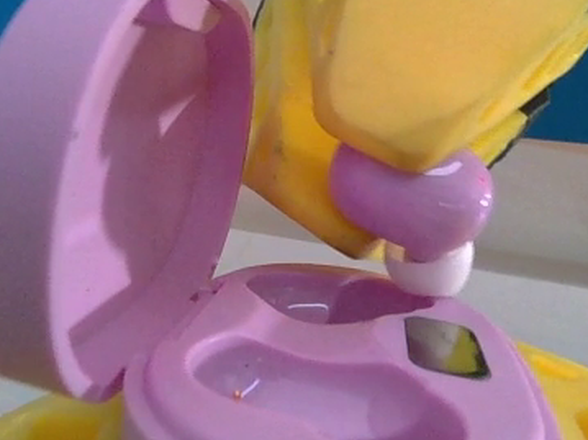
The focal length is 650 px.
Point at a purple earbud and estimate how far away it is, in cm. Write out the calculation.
Position in the image: (408, 198)
Edge pixels: (333, 201), (490, 210)
Span in the image = √((490 - 333)² + (210 - 201)²) = 157 px
True span ≈ 1.9 cm
Distance = focal length × true span / span in the image = 650 × 1.9 / 157 = 7.9 cm
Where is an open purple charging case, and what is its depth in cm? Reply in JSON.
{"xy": [334, 403], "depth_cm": 6.5}
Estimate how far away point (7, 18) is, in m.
0.692
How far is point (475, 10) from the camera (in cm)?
7.5
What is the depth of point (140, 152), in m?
0.076
